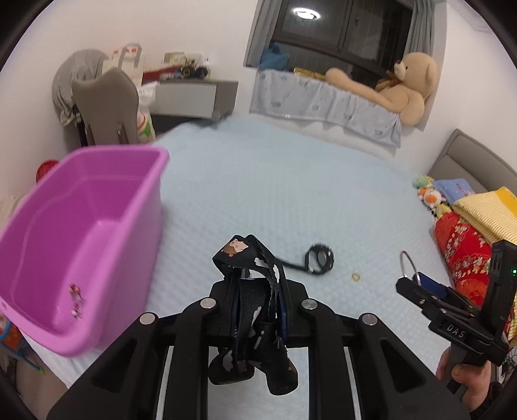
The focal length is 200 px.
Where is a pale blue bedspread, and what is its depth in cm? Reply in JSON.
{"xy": [275, 194], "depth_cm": 60.1}
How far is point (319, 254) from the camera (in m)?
0.428
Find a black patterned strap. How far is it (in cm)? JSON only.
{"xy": [252, 258], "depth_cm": 9.8}
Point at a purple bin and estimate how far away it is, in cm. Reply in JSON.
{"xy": [97, 239], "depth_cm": 33.5}
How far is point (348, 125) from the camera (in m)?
1.188
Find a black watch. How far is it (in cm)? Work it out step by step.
Pixel: (318, 263)
Opposite edges: (295, 270), (333, 252)
Size in pixels = sqrt((333 - 295)**2 + (270 - 252)**2) = 42 px
True size ~ 8.8 cm
Depth = focal length * true size / size in pixels = 200 * 8.8 / 42 = 41.9 cm
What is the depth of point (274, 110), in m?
1.206
